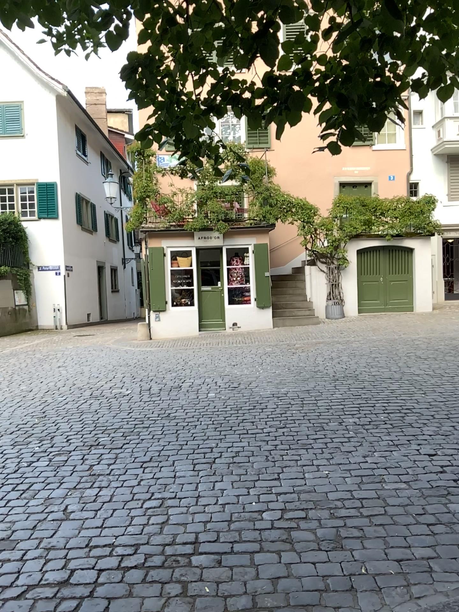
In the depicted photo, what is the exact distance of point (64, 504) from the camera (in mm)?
3607

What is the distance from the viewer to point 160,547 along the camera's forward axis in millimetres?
2969

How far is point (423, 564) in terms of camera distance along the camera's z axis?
2.67 meters

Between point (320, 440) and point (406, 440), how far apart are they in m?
0.74

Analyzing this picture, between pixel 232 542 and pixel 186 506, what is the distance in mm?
572

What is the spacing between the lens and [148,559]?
9.34 feet

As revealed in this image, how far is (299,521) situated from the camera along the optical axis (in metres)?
3.21

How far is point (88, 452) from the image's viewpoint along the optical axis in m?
4.68

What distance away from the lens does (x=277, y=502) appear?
3.49 meters

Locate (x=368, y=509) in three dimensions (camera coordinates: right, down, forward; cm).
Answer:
(90, 133, 331)

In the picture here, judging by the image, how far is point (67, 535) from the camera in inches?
124

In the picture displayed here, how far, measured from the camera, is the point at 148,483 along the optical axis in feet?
12.8

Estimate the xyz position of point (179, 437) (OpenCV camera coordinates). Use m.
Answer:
(-0.50, 1.29, 4.93)

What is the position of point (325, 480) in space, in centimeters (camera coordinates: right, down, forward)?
(70, 131, 379)
